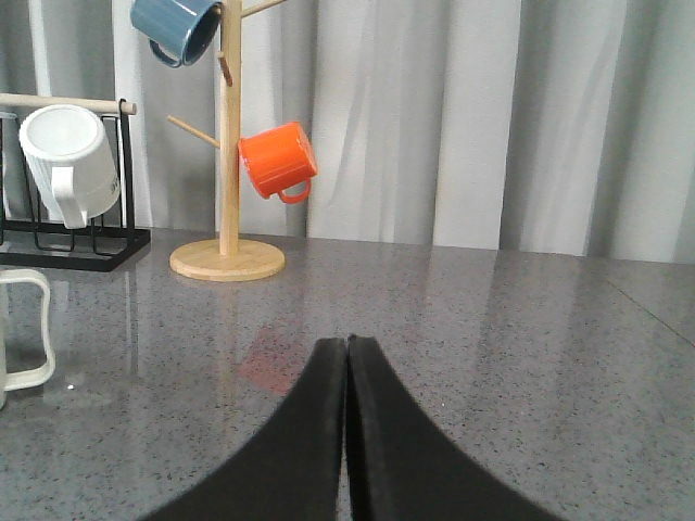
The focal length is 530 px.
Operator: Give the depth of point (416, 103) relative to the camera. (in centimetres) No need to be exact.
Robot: 71 centimetres
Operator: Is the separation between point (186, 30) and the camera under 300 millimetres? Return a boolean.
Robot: false
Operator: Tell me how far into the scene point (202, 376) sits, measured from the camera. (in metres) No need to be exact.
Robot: 0.39 metres
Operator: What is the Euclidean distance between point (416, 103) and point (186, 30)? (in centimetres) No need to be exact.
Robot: 31 centimetres
